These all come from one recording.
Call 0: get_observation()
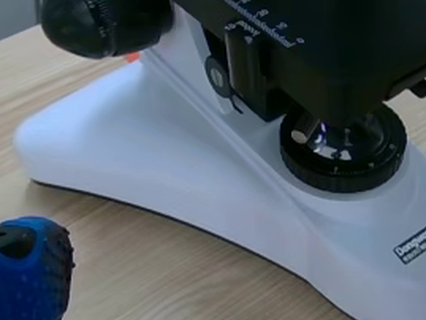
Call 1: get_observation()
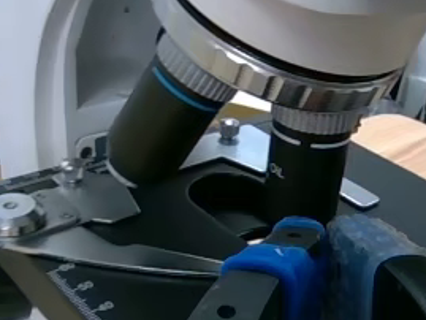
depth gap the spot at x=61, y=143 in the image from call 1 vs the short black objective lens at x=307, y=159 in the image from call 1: 0.072 meters
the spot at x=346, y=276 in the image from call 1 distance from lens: 0.120 meters
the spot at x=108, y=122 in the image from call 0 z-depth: 0.387 meters
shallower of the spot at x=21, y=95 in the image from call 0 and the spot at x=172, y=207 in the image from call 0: The spot at x=172, y=207 in the image from call 0
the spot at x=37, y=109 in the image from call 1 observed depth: 0.232 meters
